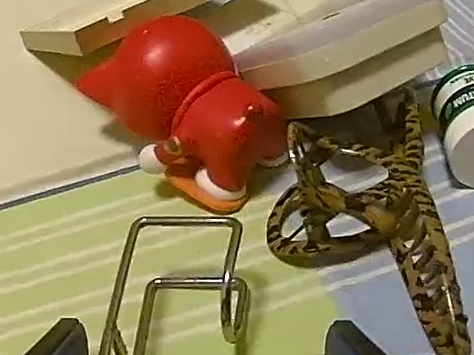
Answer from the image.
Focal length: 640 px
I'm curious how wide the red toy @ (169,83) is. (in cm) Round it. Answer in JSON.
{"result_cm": 4}
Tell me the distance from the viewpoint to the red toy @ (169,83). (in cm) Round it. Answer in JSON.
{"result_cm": 21}
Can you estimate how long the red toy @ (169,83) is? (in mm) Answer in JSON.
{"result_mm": 65}
